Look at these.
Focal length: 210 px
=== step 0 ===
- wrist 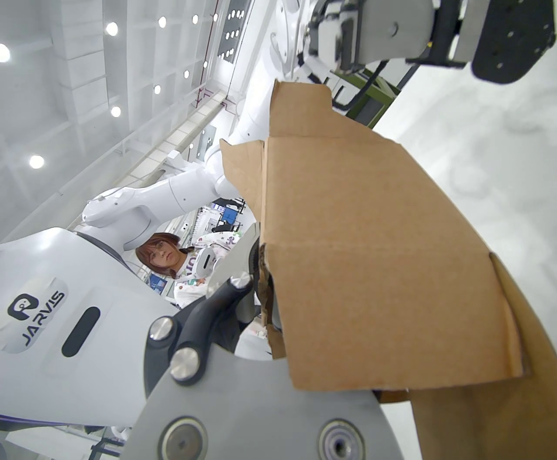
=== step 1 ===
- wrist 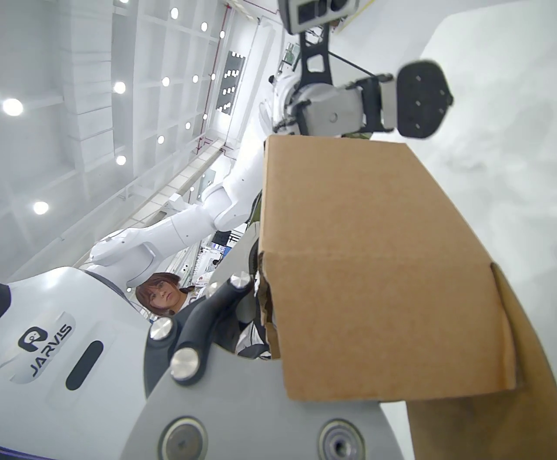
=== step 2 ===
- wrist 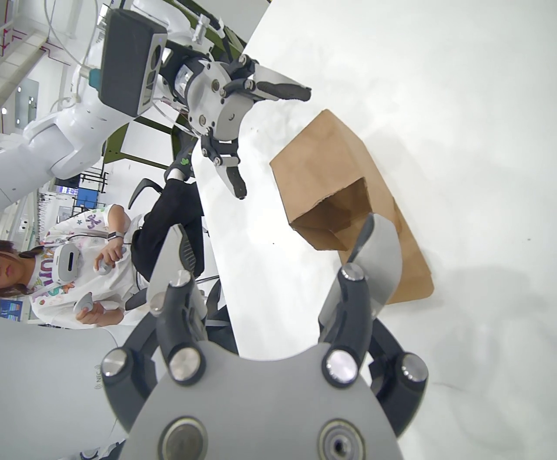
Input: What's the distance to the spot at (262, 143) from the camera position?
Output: About 1.2 feet
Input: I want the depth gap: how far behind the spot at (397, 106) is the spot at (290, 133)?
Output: About 0.4 feet
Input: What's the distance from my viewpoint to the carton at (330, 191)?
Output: About 0.6 feet
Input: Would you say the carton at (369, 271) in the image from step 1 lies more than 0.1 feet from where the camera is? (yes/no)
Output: Yes
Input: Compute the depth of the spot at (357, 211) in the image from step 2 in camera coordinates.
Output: About 0.8 feet
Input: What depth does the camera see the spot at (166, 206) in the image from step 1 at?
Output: About 18.4 feet
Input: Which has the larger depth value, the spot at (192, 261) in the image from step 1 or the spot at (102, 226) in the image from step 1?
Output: The spot at (192, 261) in the image from step 1
